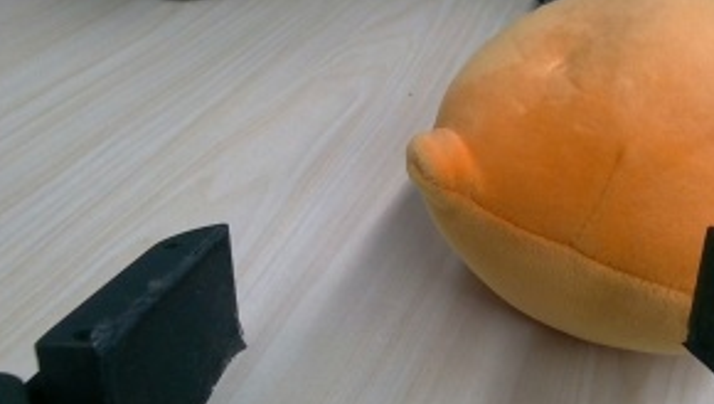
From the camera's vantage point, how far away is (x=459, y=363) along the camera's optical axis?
0.18 meters

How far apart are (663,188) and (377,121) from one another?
16.4cm

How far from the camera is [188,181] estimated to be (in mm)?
245

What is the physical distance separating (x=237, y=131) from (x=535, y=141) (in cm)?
16.6

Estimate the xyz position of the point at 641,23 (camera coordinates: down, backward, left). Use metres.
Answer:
(-0.050, -0.143, -0.080)

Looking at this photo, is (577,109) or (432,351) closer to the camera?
(577,109)

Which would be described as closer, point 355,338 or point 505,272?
point 505,272

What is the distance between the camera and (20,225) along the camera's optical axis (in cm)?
23.0

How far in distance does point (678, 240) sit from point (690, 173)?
17 mm

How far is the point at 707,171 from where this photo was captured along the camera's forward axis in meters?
0.12

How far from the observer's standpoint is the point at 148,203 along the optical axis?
0.24m

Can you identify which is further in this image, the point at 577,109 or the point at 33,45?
the point at 33,45

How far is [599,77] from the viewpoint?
0.14m

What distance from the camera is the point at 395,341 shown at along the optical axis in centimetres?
18.9

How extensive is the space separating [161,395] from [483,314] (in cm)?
14.2

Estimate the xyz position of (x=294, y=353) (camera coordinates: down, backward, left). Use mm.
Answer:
(52, -187, 21)

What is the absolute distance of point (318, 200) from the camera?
23.5cm

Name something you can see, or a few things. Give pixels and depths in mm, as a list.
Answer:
- plush [646, 166]: 126 mm
